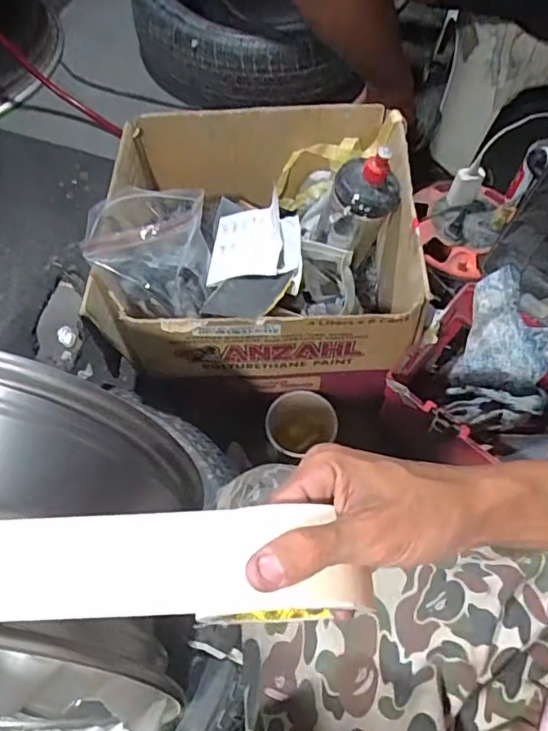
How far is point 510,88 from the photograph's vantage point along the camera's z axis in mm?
948

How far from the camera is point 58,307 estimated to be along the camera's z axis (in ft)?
2.92

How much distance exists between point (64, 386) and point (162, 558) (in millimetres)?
187

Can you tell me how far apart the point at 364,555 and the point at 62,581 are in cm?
14.6

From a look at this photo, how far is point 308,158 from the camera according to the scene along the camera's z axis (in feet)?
2.53

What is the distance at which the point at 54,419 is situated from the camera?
0.40 meters

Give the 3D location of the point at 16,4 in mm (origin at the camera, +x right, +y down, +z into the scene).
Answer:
(-470, -655, 1042)

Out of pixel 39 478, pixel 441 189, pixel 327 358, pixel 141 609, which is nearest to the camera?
pixel 141 609

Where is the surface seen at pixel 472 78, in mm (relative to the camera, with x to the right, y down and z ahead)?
(330, -475, 942)

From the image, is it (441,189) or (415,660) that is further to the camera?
(441,189)

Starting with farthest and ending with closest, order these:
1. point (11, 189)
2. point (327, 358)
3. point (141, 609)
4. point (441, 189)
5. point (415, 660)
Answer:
point (11, 189)
point (441, 189)
point (327, 358)
point (415, 660)
point (141, 609)

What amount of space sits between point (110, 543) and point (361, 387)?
529 millimetres

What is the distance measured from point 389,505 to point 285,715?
23.6cm

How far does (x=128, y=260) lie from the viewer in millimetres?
617

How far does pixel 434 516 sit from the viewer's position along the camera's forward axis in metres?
0.27

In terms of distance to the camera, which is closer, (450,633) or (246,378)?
(450,633)

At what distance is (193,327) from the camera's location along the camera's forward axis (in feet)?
1.95

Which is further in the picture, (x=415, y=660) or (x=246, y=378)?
(x=246, y=378)

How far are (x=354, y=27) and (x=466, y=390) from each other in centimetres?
51.3

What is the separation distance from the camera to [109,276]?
0.62 m

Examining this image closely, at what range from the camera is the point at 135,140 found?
733 mm

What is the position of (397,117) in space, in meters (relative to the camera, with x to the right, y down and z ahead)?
(0.160, -0.320, 0.731)

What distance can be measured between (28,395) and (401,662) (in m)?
0.35
